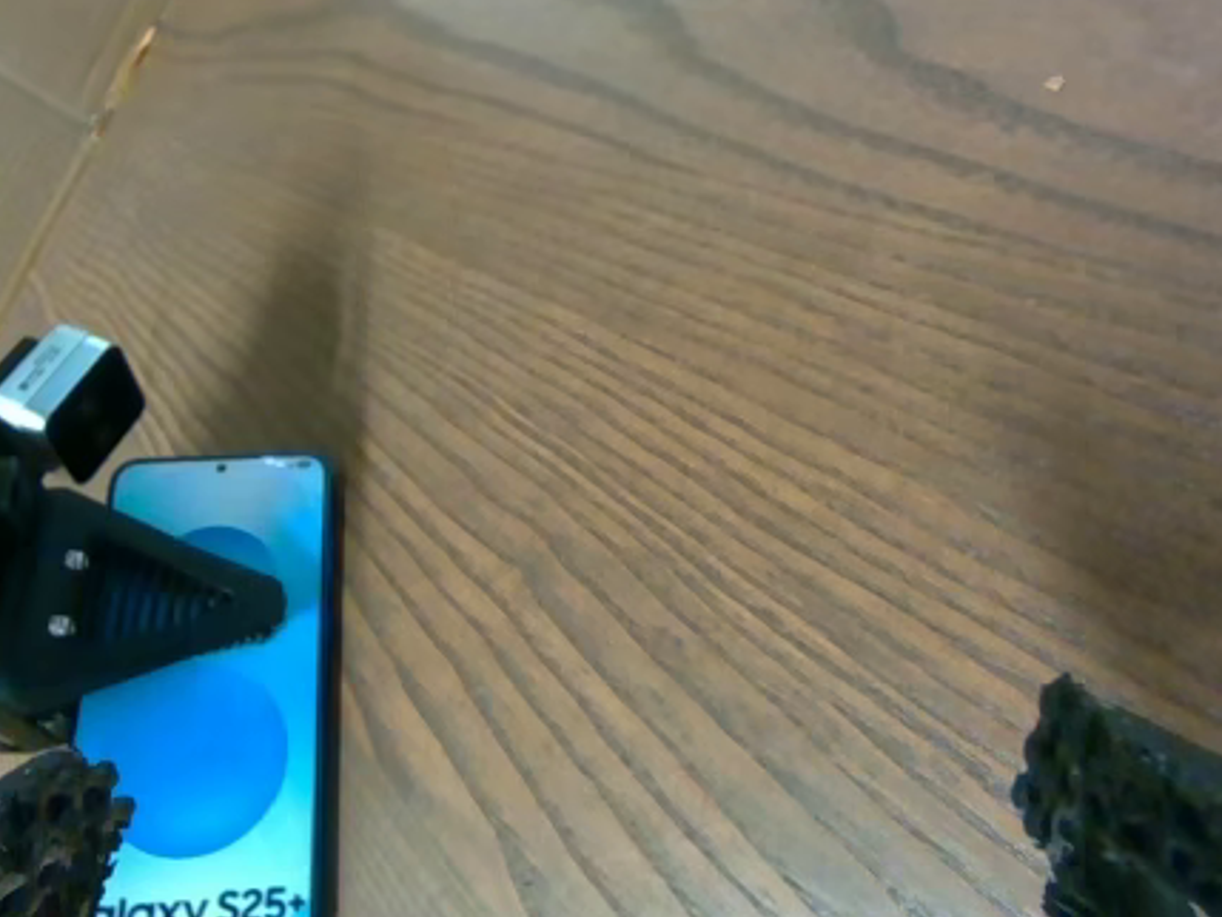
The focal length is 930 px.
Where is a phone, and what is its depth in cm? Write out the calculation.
Pixel: (212, 733)
Edge pixels: (78, 711), (331, 711)
Span in pixels = 331 − 78 = 253 px
Real span ≈ 8.1 cm
Depth = focal length × real span ÷ span in pixels = 930 × 8.1 ÷ 253 = 29.8 cm
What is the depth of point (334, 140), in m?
0.421
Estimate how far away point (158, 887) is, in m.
0.267
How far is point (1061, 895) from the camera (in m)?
0.085
